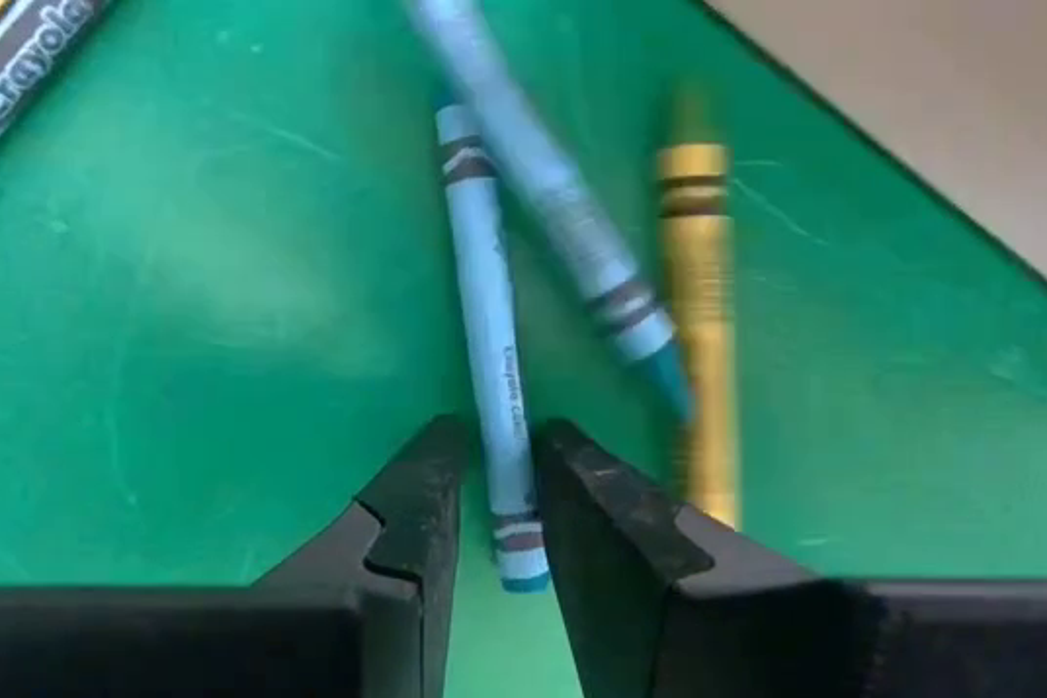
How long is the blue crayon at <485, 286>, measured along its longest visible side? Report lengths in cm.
approx. 8.0 cm

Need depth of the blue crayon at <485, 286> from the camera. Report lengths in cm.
approx. 10.2 cm

